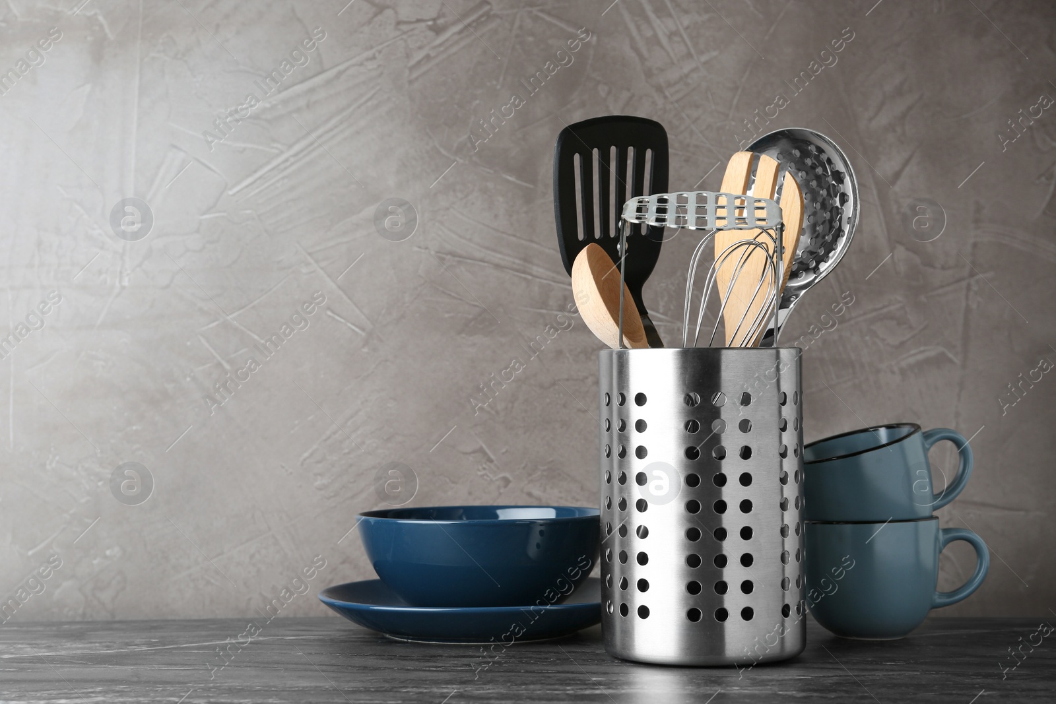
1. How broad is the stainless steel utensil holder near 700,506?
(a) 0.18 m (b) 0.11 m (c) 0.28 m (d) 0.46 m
(b)
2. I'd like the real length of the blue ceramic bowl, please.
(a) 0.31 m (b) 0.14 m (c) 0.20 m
(b)
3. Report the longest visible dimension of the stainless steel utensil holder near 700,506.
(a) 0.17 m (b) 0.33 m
(a)
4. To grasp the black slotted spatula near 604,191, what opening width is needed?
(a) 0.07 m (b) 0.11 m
(a)
